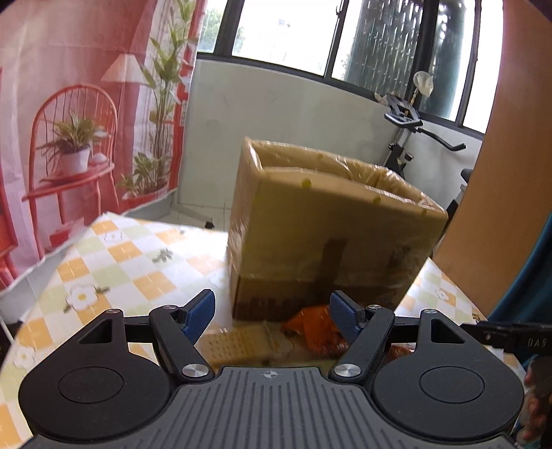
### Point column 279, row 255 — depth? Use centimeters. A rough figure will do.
About 30 cm from the camera.

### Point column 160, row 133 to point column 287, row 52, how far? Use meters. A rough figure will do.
About 1.03 m apart.

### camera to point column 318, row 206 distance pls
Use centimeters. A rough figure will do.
Close to 27 cm.

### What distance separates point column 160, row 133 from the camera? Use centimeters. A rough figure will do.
That's 110 cm.

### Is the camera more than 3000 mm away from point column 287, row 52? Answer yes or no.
No

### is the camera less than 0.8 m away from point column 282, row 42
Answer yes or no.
No

